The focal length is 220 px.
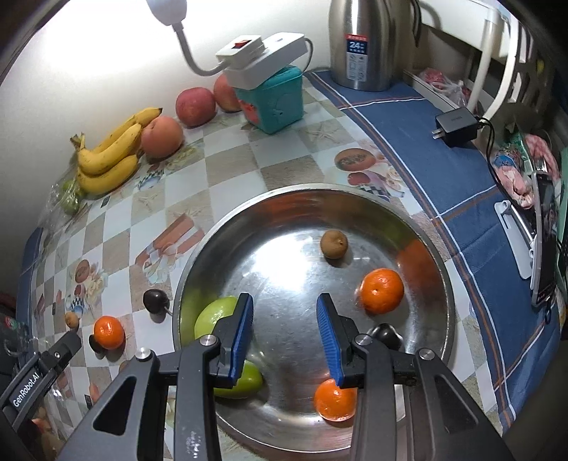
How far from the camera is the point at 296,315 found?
7.09 inches

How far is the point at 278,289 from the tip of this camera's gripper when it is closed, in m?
0.06

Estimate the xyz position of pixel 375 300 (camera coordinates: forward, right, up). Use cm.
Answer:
(14.9, 7.0, -4.3)

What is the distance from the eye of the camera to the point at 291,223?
0.679 feet

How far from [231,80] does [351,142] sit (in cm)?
16.9

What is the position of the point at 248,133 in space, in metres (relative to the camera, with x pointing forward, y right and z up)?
(0.286, -0.050, 0.162)

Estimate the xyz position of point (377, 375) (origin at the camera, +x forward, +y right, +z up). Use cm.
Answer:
(5.6, 3.1, -4.2)

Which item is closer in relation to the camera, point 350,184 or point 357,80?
point 350,184

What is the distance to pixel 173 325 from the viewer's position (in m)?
0.16

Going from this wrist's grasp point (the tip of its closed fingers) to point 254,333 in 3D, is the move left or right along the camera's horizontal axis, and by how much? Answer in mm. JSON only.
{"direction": "left", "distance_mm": 26}

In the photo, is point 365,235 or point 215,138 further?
point 215,138

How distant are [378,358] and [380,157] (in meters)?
0.24

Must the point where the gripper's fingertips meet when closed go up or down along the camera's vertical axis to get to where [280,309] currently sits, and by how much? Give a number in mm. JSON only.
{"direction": "down", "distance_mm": 20}

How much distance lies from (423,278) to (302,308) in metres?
0.11

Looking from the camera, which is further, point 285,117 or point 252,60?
point 285,117

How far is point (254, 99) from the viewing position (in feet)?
0.74

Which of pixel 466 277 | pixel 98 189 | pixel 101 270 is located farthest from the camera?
pixel 98 189

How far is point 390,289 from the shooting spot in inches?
5.76

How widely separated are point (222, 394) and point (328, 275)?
0.14 metres

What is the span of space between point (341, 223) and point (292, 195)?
5.3 cm

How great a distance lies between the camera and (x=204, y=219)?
0.23 metres

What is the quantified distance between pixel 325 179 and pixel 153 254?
218 millimetres

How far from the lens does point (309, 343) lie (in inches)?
6.65

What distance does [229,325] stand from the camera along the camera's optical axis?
9.1 cm

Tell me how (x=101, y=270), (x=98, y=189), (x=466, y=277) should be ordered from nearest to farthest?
(x=466, y=277), (x=101, y=270), (x=98, y=189)

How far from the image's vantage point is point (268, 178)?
241 mm

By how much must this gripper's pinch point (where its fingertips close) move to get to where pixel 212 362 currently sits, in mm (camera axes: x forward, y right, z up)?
(-59, -28, -8)
